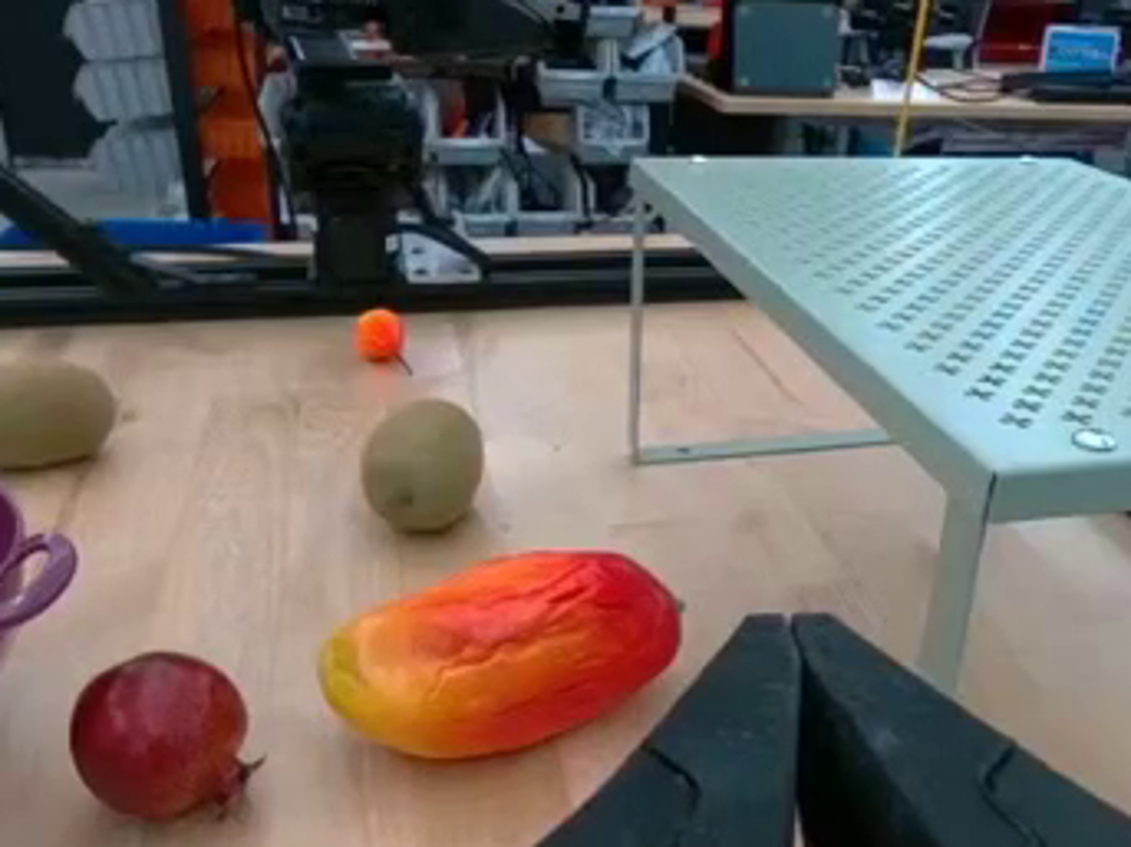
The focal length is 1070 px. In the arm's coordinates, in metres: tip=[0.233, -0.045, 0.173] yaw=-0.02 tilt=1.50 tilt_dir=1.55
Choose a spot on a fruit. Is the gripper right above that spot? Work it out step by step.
Fruit: pixel (512, 650)
Where the gripper would land: below the image
Error right in the image ≈ -0.062 m
Error up in the image ≈ 0.194 m
Image right, in the arm's axes = (cos(yaw), sin(yaw)) = (cos(-0.02), sin(-0.02)) = (1.000, -0.020)
Image up, in the arm's axes = (-sin(yaw), cos(yaw)) = (0.020, 1.000)
Move = error right × image right + error up × image up = -0.062 × (1.000, -0.020) + 0.194 × (0.020, 1.000) = (-0.058, 0.195) m
Target = tip + move = (0.233, -0.045) + (-0.058, 0.195) = (0.175, 0.150) m
Distance to move = √((-0.058)² + 0.195²) = 0.203 m
Lined up (within 0.02 m)? 0.203 ≥ 0.02, so no
